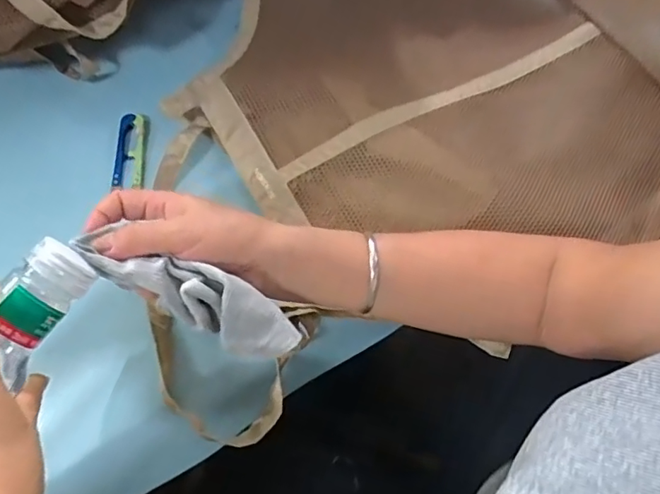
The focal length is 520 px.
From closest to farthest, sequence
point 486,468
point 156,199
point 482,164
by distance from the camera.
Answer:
point 156,199 → point 482,164 → point 486,468

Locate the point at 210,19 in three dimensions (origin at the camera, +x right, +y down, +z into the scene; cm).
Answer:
(-13.0, -24.9, 57.3)

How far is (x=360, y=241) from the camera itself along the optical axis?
375mm

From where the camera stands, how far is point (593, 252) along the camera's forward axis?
36.1 centimetres

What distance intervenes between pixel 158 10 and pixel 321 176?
0.297m

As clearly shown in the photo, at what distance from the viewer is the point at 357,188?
1.515 ft

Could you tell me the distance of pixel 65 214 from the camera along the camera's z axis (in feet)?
1.547

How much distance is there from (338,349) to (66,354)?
22.4cm

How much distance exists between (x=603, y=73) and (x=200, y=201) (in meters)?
0.409

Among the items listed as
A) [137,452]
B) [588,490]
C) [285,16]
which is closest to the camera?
[588,490]

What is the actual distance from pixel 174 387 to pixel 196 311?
9.1 cm

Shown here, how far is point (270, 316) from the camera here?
334 millimetres

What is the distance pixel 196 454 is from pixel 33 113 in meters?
0.364

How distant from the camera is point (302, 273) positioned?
1.167ft

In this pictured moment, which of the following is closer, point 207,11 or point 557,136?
point 557,136

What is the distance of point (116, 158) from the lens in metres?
0.495

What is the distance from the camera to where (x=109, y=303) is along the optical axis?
41.6 centimetres

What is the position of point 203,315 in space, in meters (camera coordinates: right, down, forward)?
(-0.081, 0.044, 0.338)

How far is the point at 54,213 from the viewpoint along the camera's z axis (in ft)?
1.549

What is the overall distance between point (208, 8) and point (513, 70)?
1.097ft

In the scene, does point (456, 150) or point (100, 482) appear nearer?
point (100, 482)

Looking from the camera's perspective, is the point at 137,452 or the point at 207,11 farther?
the point at 207,11

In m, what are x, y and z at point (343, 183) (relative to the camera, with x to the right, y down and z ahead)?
(0.012, -0.056, 0.462)
